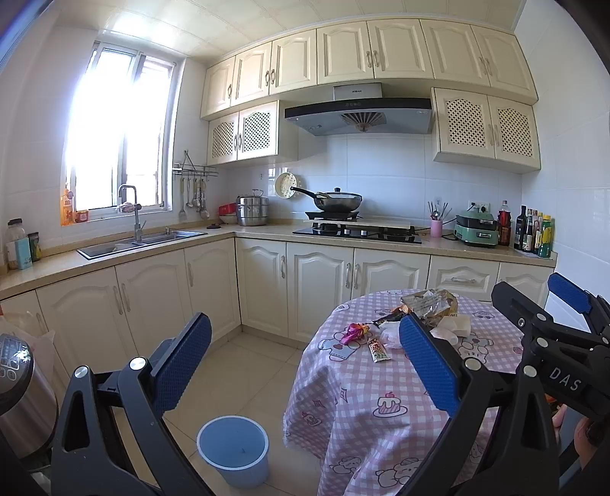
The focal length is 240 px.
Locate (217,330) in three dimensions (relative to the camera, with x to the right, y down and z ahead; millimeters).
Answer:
(-589, 553, 1456)

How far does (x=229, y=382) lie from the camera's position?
3.778 ft

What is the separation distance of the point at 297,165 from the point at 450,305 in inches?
68.51

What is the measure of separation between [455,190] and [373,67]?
1.011 metres

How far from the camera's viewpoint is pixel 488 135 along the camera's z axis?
983mm

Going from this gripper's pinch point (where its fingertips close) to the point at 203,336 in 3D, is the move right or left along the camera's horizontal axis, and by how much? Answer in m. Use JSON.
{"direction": "left", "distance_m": 0.050}

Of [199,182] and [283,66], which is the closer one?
[283,66]

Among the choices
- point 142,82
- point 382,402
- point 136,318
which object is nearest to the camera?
point 382,402

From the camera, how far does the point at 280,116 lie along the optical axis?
5.132 ft

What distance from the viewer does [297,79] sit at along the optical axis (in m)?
1.312

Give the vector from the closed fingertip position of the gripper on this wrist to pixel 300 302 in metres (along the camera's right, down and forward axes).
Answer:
(-0.026, 0.297, 1.304)

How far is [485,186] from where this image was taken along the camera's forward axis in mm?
1291

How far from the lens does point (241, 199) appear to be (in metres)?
1.821

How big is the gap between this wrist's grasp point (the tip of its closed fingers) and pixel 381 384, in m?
0.306

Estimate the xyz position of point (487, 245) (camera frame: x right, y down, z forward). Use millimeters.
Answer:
(1034, -19, 1041)

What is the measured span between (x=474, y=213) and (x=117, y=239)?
7.275 ft

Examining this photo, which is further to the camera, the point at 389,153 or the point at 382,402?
the point at 389,153

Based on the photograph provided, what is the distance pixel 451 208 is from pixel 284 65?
5.203 feet

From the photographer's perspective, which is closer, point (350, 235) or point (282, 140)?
point (350, 235)

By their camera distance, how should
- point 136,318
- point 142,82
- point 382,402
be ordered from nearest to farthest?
point 382,402 < point 136,318 < point 142,82

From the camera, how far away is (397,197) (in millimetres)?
1603

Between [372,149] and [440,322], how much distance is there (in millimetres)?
1488

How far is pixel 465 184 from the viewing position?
1.363 meters

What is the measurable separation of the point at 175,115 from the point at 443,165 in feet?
6.946

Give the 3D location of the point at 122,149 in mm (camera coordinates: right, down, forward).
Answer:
(-1314, -712, 1212)

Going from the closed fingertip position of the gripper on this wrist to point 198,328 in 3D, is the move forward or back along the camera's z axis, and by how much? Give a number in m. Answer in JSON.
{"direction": "back", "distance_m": 0.031}

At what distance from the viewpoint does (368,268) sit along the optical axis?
1214 millimetres
